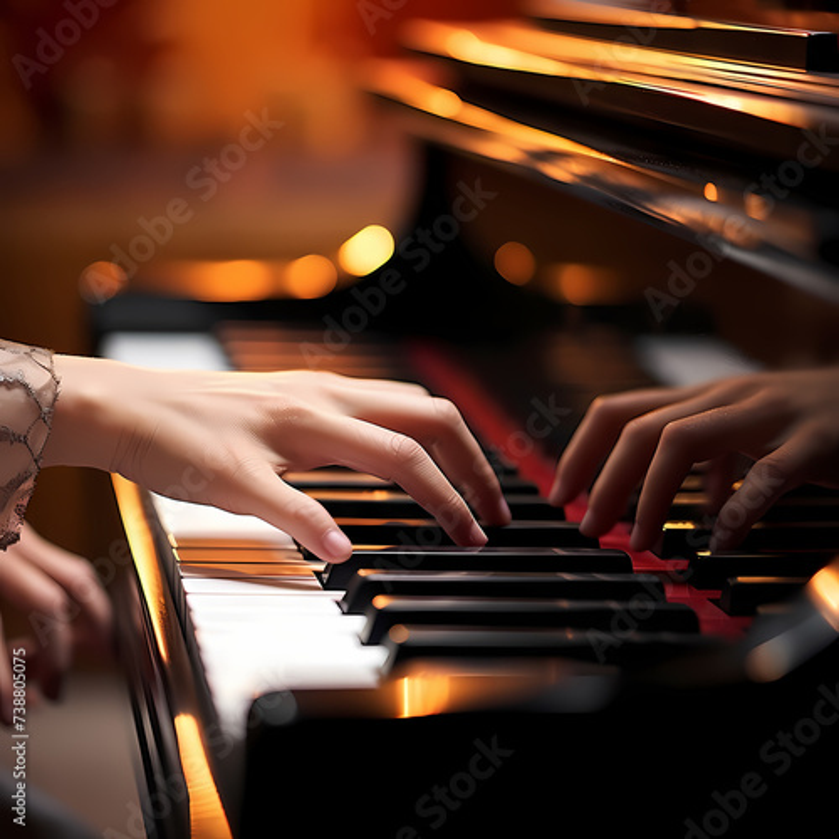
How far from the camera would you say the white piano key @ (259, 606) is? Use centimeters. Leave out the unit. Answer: 56.7
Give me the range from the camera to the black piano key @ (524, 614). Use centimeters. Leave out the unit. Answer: 55.2
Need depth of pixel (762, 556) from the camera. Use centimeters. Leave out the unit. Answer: 56.3
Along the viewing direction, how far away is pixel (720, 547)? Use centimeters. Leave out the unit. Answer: 57.5
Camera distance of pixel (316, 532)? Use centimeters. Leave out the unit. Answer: 58.7
